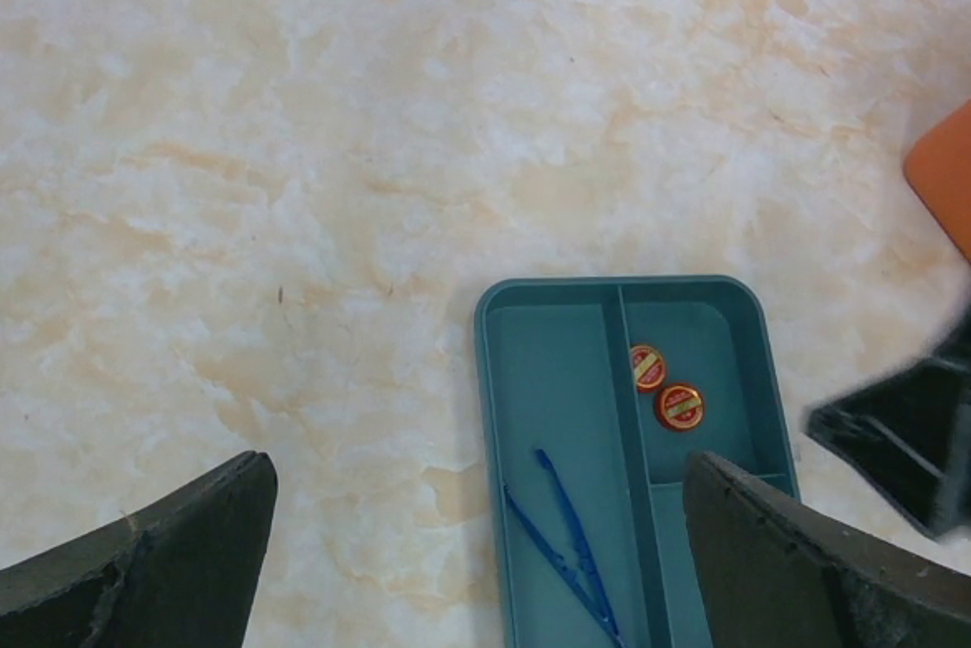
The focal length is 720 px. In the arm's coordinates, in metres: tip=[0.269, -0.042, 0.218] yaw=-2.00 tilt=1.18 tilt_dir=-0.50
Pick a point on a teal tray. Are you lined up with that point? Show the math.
Teal tray: at (559, 325)
Going straight down, the gripper lands at: (402, 548)
Error right in the picture ≈ 0.079 m
Error up in the picture ≈ 0.118 m
Picture right, in the arm's axes = (cos(yaw), sin(yaw)) = (cos(-2.00), sin(-2.00)) = (-0.416, -0.909)
Picture up, in the arm's axes = (-sin(yaw), cos(yaw)) = (0.909, -0.416)
Move = error right * picture right + error up * picture up = 0.079 * (-0.416, -0.909) + 0.118 * (0.909, -0.416) = (0.074, -0.121) m
Target = tip + move = (0.269, -0.042) + (0.074, -0.121) = (0.343, -0.163) m
Length of the move = sqrt(0.074^2 + (-0.121)^2) = 0.142 m
Lined up (within 0.02 m)? 0.142 >= 0.02, so no
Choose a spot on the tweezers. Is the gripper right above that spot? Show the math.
Tweezers: at (597, 604)
Going straight down, the gripper lands at: (402, 548)
Error right in the picture ≈ 0.095 m
Error up in the picture ≈ -0.026 m
Picture right, in the arm's axes = (cos(yaw), sin(yaw)) = (cos(-2.00), sin(-2.00)) = (-0.416, -0.909)
Picture up, in the arm's axes = (-sin(yaw), cos(yaw)) = (0.909, -0.416)
Move = error right * picture right + error up * picture up = 0.095 * (-0.416, -0.909) + (-0.026) * (0.909, -0.416) = (-0.063, -0.076) m
Target = tip + move = (0.269, -0.042) + (-0.063, -0.076) = (0.206, -0.118) m
Length of the move = sqrt((-0.063)^2 + (-0.076)^2) = 0.099 m
Lined up (within 0.02 m)? 0.099 >= 0.02, so no
